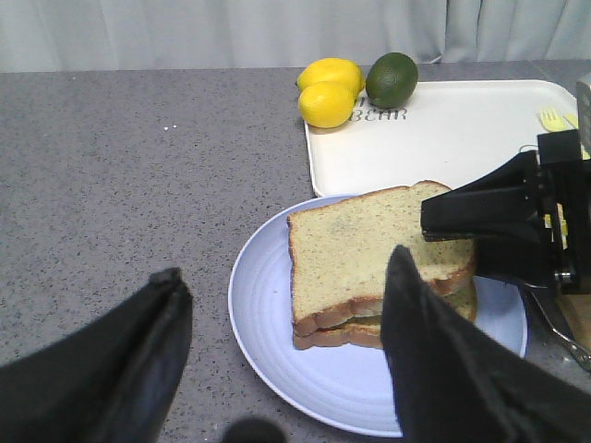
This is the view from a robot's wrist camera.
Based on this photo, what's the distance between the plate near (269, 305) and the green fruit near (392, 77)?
Approximately 362 millimeters
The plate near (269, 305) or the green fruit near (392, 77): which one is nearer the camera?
The plate
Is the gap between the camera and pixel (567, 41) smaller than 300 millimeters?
No
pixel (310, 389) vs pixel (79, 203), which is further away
Pixel (79, 203)
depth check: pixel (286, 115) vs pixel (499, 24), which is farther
Pixel (499, 24)
